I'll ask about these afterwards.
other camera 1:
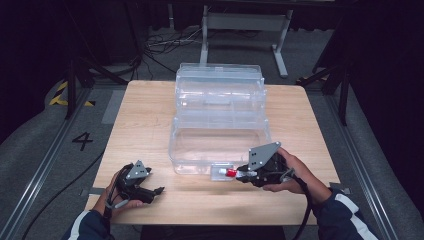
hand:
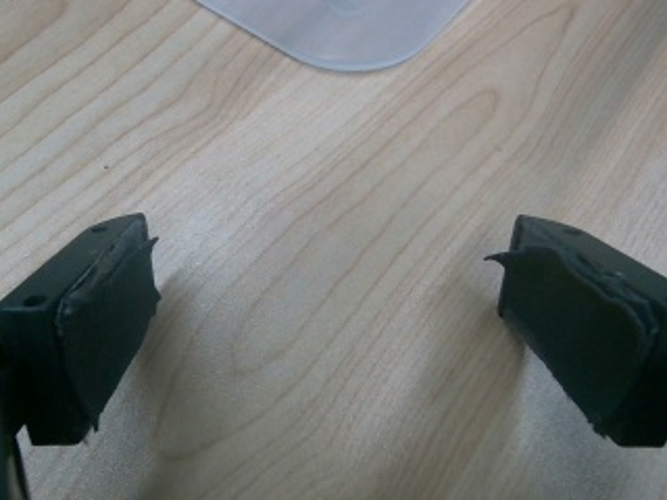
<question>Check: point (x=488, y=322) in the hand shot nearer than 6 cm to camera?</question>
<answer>No.</answer>
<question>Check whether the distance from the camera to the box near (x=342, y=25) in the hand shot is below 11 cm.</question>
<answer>No.</answer>
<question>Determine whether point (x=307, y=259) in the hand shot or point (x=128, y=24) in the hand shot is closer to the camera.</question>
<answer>Checking point (x=307, y=259) in the hand shot against point (x=128, y=24) in the hand shot, the one with less depth is point (x=307, y=259) in the hand shot.</answer>
